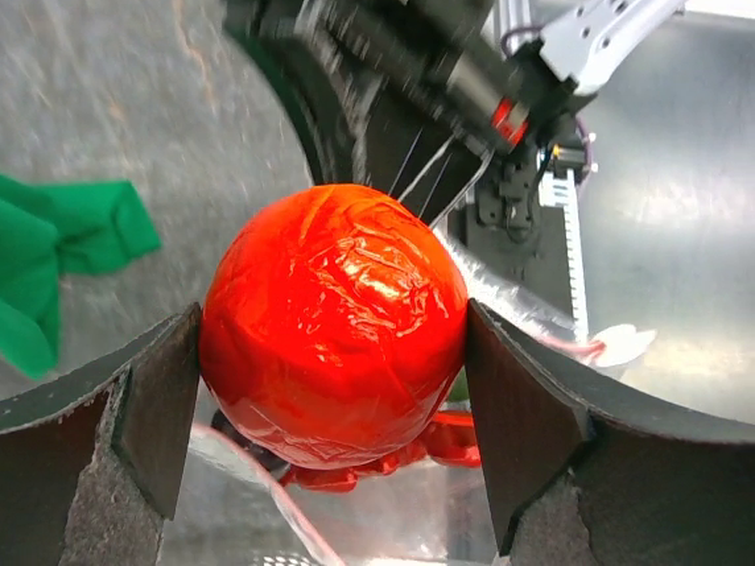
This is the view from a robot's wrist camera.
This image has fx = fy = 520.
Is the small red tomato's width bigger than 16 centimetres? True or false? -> false
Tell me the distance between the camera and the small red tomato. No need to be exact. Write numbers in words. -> twelve centimetres
